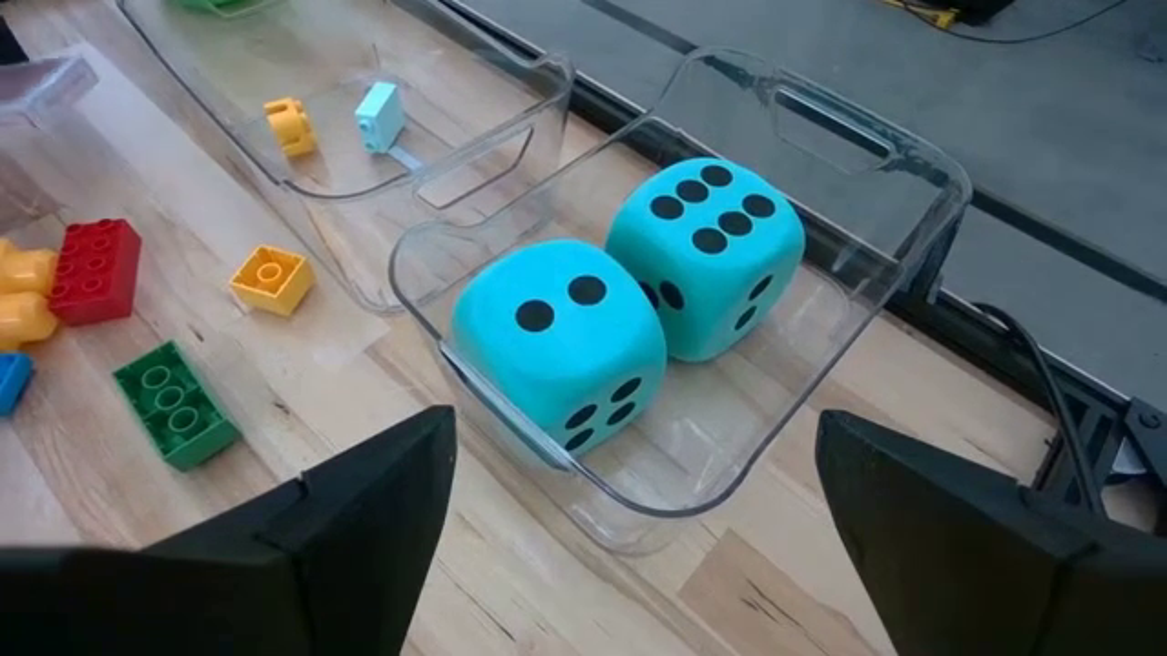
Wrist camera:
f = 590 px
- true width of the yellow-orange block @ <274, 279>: 1.5 in
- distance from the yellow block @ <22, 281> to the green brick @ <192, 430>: 5.8 in
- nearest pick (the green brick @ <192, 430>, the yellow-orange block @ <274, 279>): the green brick
